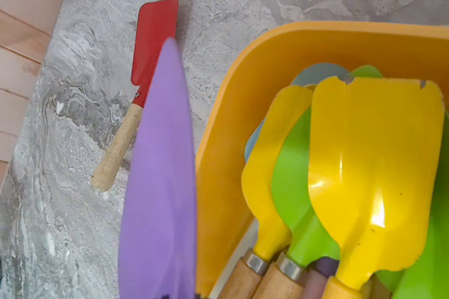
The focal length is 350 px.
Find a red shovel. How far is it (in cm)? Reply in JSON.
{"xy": [156, 16], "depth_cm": 38.9}
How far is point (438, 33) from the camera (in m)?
0.16
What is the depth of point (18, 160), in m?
0.56
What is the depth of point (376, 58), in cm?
20.0
